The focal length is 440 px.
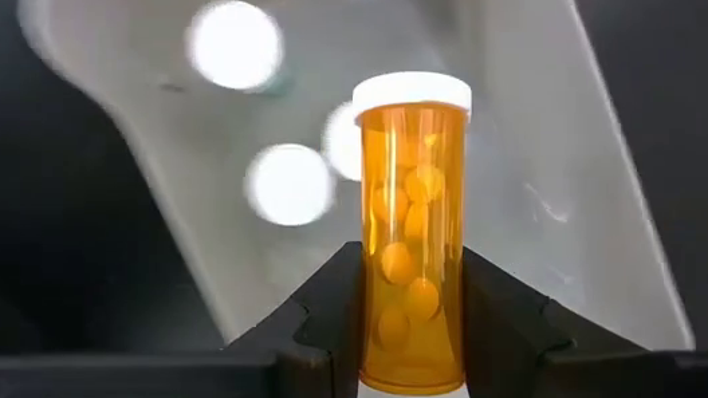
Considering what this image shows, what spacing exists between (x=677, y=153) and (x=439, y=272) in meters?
0.181

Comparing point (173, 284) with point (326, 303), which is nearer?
point (326, 303)

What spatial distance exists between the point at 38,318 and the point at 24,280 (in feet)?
0.063

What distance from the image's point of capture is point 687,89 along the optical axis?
0.195 meters

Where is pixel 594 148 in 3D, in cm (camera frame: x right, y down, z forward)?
(11.3, -2.4, 19.9)

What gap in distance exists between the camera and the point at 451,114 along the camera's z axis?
90mm

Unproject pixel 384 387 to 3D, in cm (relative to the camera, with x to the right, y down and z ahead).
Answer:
(0.6, 3.7, 8.7)

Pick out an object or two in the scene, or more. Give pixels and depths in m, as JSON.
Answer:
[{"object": "amber pill bottle", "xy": [413, 231], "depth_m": 0.087}]

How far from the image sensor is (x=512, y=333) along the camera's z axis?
0.218 feet

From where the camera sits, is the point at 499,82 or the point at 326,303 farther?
the point at 499,82

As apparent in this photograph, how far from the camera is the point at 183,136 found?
0.627 ft

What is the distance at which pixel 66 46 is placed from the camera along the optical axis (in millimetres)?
122

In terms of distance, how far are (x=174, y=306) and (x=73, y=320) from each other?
5.0 cm

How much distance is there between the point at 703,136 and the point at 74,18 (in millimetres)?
258

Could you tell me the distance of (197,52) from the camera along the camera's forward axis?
12.9 cm

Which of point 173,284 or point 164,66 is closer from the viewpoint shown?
point 164,66

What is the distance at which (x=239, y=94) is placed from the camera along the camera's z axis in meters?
0.194

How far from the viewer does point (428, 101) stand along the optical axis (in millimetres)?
88
